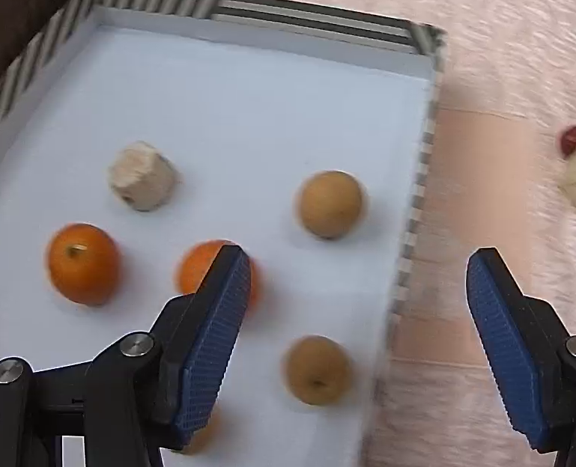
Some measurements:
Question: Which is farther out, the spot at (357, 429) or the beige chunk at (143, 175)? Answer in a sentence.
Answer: Checking the spot at (357, 429) against the beige chunk at (143, 175), the farther from the camera turns out to be the beige chunk at (143, 175).

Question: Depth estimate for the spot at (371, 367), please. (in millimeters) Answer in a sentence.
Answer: Seen from the camera, the spot at (371, 367) lies at a depth of 170 millimeters.

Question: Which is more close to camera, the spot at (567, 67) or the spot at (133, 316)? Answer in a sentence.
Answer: Of the two, the spot at (567, 67) and the spot at (133, 316), the one nearest the camera is the spot at (133, 316).

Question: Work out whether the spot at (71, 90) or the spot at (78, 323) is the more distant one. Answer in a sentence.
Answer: Between the spot at (71, 90) and the spot at (78, 323), the object deeper in the scene is the spot at (71, 90).

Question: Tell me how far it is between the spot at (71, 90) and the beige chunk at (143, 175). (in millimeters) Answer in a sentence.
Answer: The direct distance between the spot at (71, 90) and the beige chunk at (143, 175) works out to 104 millimeters.

